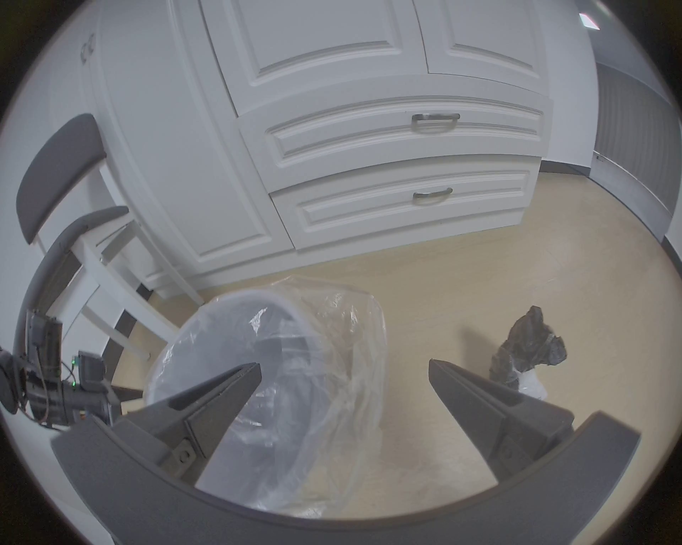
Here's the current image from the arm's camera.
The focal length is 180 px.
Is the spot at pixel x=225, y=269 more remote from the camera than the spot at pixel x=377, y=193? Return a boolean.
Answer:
True
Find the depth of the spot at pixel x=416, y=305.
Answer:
41.0 centimeters
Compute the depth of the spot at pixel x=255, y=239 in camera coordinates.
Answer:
50.4 centimeters
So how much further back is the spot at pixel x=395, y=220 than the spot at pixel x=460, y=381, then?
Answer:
41.4 centimeters
